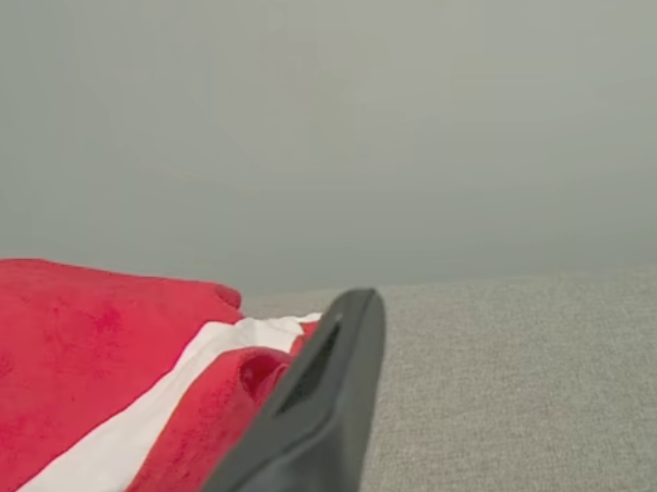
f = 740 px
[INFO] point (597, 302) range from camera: 40 centimeters
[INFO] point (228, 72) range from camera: 70 centimeters
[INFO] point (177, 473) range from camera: 26 centimeters
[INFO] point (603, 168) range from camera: 68 centimeters
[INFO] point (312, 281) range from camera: 78 centimeters
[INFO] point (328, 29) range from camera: 67 centimeters
